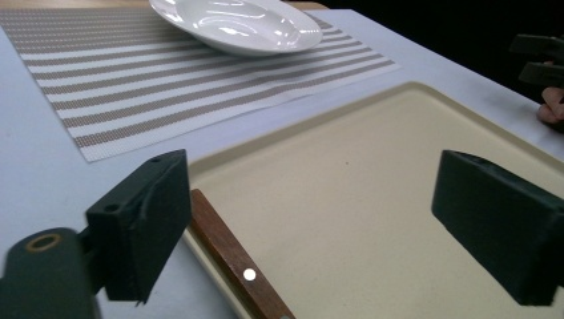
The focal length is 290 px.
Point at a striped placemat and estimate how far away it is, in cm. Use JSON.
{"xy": [137, 85], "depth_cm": 25.5}
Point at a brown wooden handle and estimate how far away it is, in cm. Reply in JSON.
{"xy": [261, 301], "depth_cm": 13.4}
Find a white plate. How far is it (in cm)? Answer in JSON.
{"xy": [256, 28], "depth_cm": 40.2}
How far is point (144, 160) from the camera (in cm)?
19.5
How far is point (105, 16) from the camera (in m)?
0.340
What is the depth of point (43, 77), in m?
0.231
